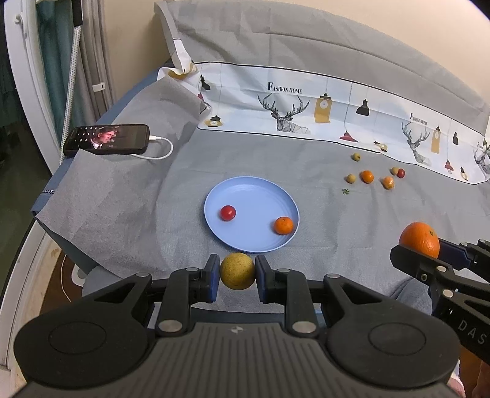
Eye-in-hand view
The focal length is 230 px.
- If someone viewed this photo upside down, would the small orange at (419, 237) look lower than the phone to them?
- No
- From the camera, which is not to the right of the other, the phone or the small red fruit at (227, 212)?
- The phone
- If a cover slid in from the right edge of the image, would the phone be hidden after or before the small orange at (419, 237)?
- After
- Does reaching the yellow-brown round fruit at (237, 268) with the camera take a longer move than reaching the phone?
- No
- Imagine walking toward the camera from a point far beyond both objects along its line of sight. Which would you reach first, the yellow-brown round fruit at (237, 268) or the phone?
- The phone
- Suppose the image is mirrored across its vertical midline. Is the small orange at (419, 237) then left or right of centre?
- Left
